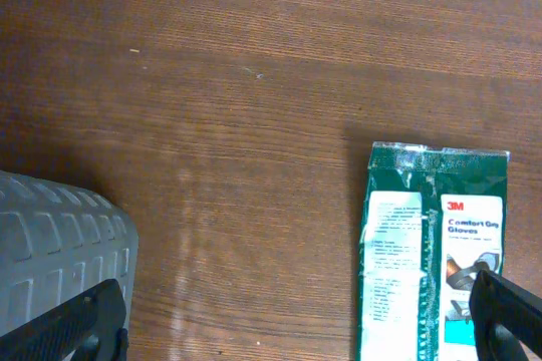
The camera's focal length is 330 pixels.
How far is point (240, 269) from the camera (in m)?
0.31
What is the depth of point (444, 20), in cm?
32.3
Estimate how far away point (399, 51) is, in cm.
32.2
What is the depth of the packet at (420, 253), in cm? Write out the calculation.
Physical size ≈ 13.3 cm
Opposite edges: (359, 250), (503, 258)
Size in pixels = sqrt((503 - 359)^2 + (258 - 250)^2) = 144 px
Distance = focal length * physical size / size in pixels = 330 * 13.3 / 144 = 30.5 cm
